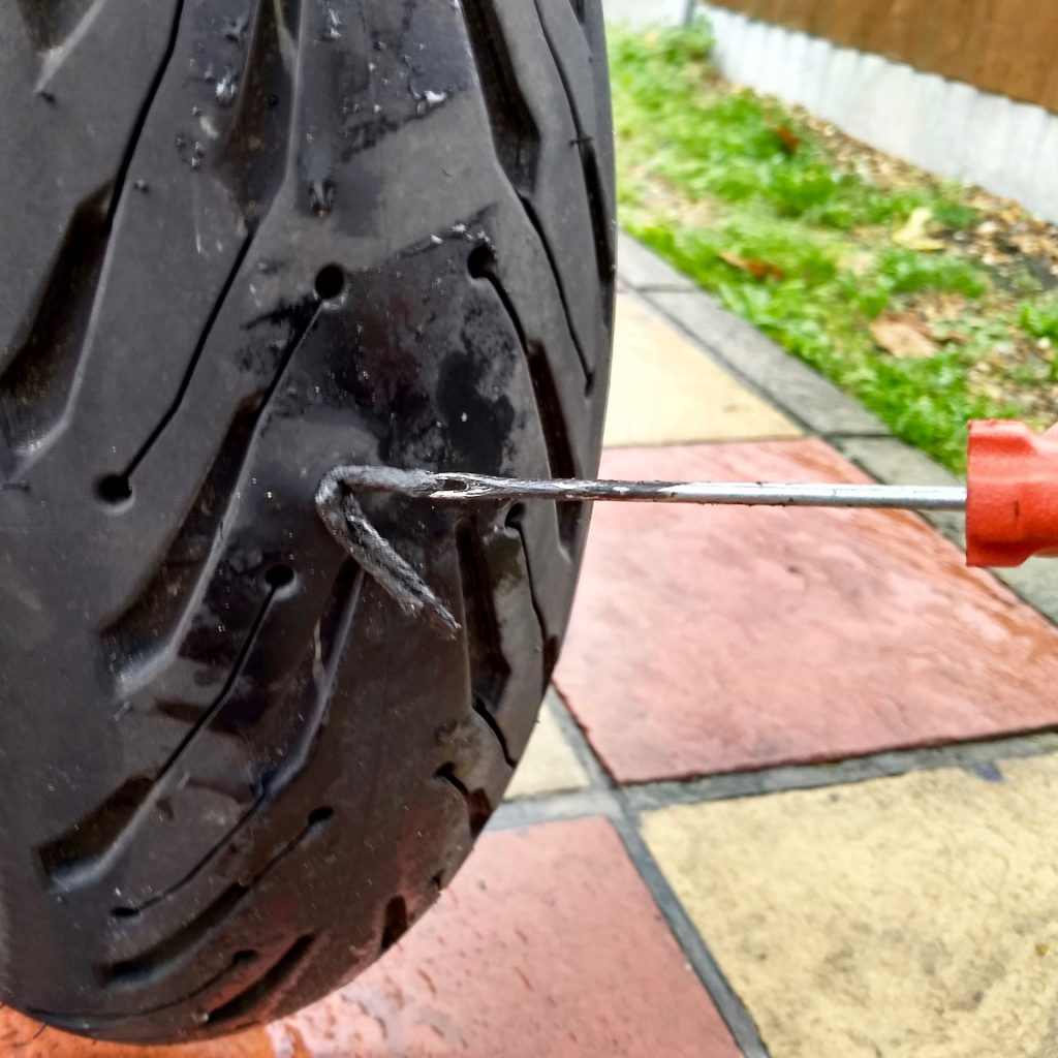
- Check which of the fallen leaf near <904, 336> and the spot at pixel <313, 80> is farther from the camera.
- That would be the fallen leaf near <904, 336>.
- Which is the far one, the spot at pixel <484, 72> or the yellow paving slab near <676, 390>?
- That's the yellow paving slab near <676, 390>.
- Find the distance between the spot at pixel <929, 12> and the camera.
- Its depth is about 162 centimetres.
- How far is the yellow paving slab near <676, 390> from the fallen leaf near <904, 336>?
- It's about 20 centimetres.
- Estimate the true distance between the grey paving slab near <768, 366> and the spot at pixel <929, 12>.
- About 52 centimetres.
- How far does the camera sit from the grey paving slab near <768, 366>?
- Estimated at 128 centimetres.
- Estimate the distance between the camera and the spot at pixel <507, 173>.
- Around 64 centimetres.
